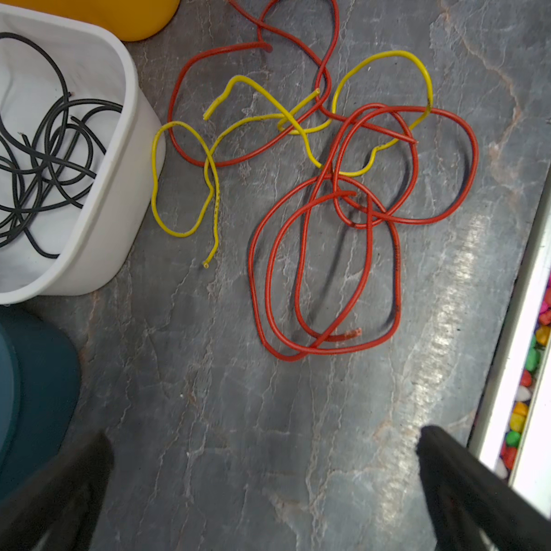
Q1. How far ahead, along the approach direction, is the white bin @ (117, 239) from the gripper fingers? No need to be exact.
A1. 0.13 m.

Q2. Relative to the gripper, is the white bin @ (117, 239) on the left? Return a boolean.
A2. True

